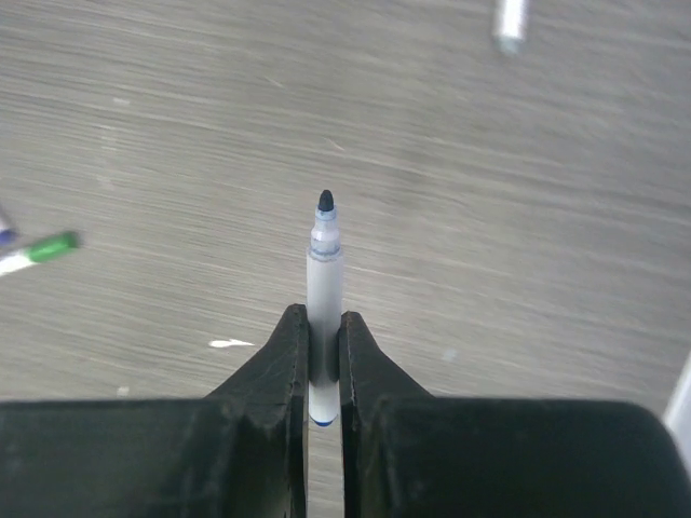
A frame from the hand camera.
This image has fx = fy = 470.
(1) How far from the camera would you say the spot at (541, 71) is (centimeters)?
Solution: 25.7
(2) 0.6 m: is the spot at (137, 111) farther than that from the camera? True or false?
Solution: False
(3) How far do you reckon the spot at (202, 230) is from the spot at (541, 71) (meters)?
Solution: 0.217
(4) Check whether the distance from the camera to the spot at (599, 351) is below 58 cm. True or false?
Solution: True
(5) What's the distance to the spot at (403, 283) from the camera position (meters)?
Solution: 0.291
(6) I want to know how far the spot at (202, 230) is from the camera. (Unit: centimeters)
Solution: 29.3
